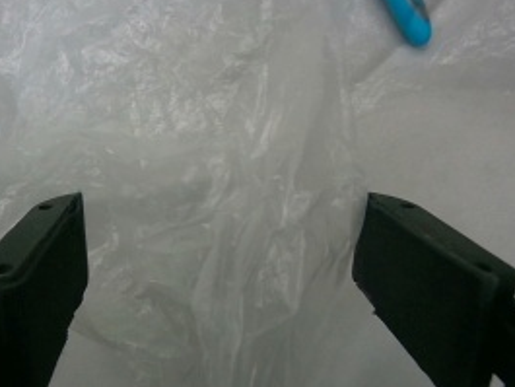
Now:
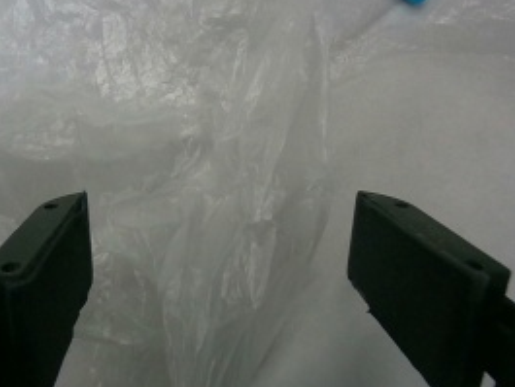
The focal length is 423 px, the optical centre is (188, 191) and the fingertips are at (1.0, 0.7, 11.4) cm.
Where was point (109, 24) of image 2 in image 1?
[140, 69]
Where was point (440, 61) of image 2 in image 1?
[445, 98]
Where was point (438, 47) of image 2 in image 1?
[442, 85]
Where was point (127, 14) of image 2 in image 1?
[155, 59]
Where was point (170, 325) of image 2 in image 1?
[205, 338]
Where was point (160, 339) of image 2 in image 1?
[198, 354]
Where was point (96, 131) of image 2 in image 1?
[129, 167]
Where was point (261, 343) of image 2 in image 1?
[303, 352]
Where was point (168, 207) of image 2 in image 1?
[201, 232]
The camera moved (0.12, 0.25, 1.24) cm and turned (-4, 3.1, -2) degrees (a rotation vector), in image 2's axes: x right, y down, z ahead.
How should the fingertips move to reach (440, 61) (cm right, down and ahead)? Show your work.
In image 1: (445, 98)
Lens distortion: small
Without the rotation = (445, 98) rotated by (4, -3.1, 2) degrees = (422, 79)
Disparity in x = 422 - 440 = -18 px
Pixels from centre = 422 - 188 = 234 px
Depth = (focal length · move right - pixels from centre · move ahead) / disparity = (423 · 0.12 - 234 · 1.24) / (-18) = (50.76 - 290.16) / (-18) = -239.4 / (-18) = 13.3 cm
Right of the camera = (x - centre x) · depth / focal length = (440 - 188) · 13.3 / 423 = 7.9 cm
Down from the camera = (y - centre y) · depth / focal length = (61 - 191) · 13.3 / 423 = -4.1 cm
From the fingertips = (right, down, depth) - fingertips = (7.9, -4.1, 13.3) - (1.0, 0.7, 11.4) = (6.9, -4.8, 1.9) cm
Between the fingers? no
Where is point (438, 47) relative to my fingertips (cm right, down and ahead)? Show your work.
In image 1: (442, 85)
Lens distortion: small
Without the rotation = (442, 85) rotated by (4, -3.1, 2) degrees = (420, 65)
Disparity in x = 420 - 438 = -18 px
Pixels from centre = 420 - 188 = 232 px
Depth = (focal length · move right - pixels from centre · move ahead) / disparity = (423 · 0.12 - 232 · 1.24) / (-18) = (50.76 - 287.68) / (-18) = -236.92 / (-18) = 13.2 cm
Right of the camera = (x - centre x) · depth / focal length = (438 - 188) · 13.2 / 423 = 7.8 cm
Down from the camera = (y - centre y) · depth / focal length = (47 - 191) · 13.2 / 423 = -4.5 cm
From the fingertips = (right, down, depth) - fingertips = (7.8, -4.5, 13.2) - (1.0, 0.7, 11.4) = (6.8, -5.2, 1.8) cm
Between the fingers? no
